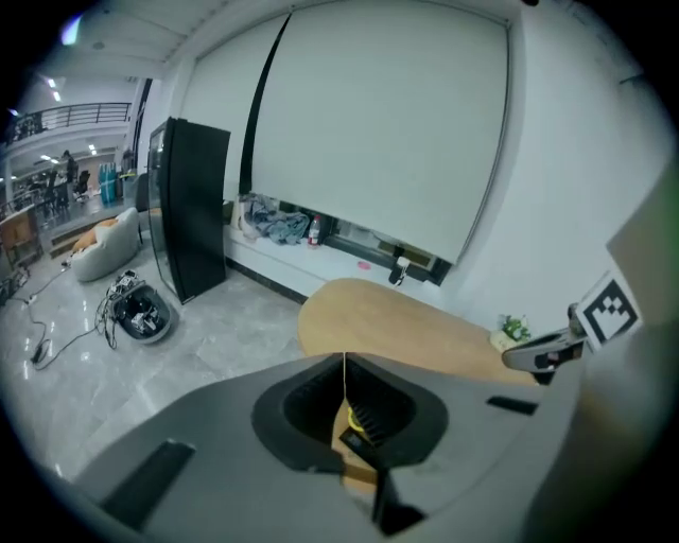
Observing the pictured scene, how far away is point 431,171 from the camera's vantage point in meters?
0.691

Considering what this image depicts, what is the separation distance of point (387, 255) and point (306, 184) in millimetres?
792

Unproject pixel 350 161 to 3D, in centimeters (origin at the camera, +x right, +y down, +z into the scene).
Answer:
(5.3, -65.5, 83.6)

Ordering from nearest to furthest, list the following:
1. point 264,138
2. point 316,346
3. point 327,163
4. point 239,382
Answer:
point 239,382 < point 316,346 < point 327,163 < point 264,138

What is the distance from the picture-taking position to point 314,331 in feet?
1.345

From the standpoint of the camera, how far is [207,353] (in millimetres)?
612

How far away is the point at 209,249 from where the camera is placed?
2.906ft

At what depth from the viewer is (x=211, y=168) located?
67.2cm

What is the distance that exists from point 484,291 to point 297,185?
4.344 ft

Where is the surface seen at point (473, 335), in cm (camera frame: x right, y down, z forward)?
(55.4, 26.6, 53.4)

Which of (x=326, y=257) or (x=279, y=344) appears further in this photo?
(x=326, y=257)

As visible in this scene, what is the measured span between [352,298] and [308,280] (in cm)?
50.6

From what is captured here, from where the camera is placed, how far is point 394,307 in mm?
594

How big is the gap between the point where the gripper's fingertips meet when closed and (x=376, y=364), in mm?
26

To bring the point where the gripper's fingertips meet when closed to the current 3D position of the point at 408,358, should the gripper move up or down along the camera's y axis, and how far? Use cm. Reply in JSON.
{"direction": "down", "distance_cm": 18.6}

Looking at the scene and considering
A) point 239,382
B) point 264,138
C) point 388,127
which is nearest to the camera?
point 239,382

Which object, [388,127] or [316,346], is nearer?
[316,346]

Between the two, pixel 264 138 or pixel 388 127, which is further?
pixel 264 138

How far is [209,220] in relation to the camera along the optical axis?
810 mm

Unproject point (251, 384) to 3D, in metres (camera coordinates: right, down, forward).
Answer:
(-0.042, 0.053, 0.060)

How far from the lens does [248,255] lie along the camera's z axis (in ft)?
3.684

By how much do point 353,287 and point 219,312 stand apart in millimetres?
867

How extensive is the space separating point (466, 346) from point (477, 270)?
395 millimetres

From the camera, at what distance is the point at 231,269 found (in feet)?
4.112

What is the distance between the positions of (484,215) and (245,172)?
69.70 inches

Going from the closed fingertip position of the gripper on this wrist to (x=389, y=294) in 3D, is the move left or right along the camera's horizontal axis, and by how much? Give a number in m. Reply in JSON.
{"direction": "right", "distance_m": 0.200}

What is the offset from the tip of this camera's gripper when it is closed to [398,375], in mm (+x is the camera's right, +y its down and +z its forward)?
(21, 0, -38)
